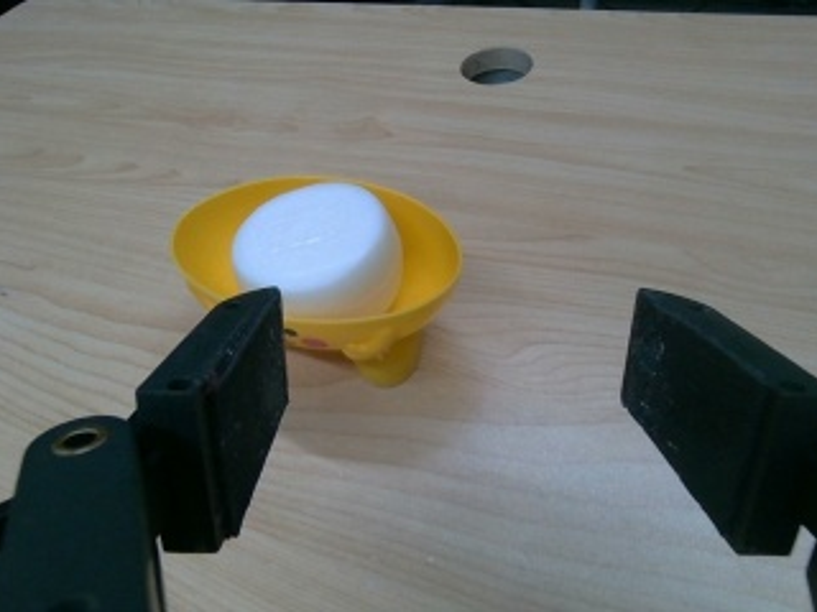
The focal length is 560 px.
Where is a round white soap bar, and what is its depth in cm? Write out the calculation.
Pixel: (315, 248)
Endpoints: (233, 251), (399, 251)
Size in pixels = 399 - 233 = 166 px
True size ≈ 6.4 cm
Distance from the camera = focal length * true size / size in pixels = 560 * 6.4 / 166 = 21.6 cm
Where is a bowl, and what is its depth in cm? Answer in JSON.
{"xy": [379, 340], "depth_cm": 20.2}
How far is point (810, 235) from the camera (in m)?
0.26
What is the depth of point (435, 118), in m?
0.36
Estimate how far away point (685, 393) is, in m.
0.09
